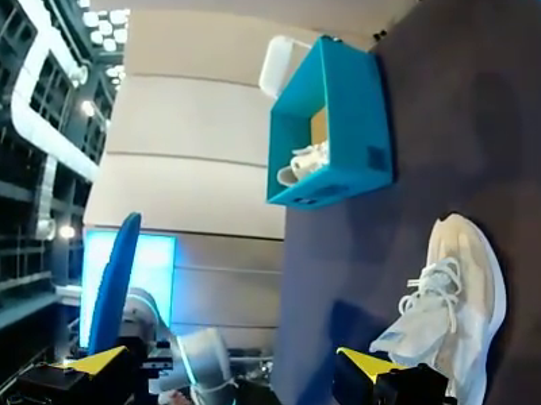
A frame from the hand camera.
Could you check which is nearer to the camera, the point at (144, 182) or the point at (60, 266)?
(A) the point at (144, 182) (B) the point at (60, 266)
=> (A) the point at (144, 182)
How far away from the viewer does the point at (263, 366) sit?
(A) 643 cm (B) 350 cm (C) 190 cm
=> (C) 190 cm
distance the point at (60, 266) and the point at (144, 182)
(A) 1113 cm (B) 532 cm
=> (B) 532 cm
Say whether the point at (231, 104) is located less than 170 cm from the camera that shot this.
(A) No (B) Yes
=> (A) No
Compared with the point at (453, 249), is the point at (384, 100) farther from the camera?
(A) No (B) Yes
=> (B) Yes
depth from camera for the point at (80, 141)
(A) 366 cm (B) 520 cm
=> (B) 520 cm
